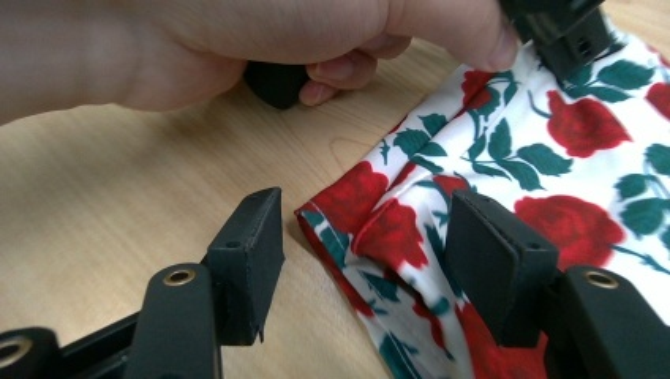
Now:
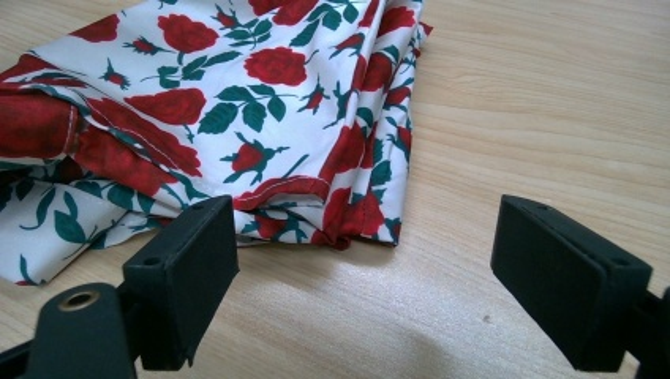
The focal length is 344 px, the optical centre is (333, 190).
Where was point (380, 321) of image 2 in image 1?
out of view
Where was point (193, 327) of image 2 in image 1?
on the gripper
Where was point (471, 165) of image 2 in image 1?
out of view
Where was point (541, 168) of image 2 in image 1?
out of view
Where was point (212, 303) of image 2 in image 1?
on the gripper
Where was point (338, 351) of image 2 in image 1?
out of view
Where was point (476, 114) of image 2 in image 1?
out of view
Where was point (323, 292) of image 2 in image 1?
out of view
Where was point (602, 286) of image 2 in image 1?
on the gripper
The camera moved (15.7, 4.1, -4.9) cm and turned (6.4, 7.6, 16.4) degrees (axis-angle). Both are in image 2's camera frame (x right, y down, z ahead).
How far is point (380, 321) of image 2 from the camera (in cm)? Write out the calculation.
Match in image 1: out of view, so can't triangulate
Estimated depth: about 12.6 cm
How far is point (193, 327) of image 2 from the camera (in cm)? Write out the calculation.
Match in image 1: it moves with the camera, so can't triangulate
Estimated depth: about 7.0 cm
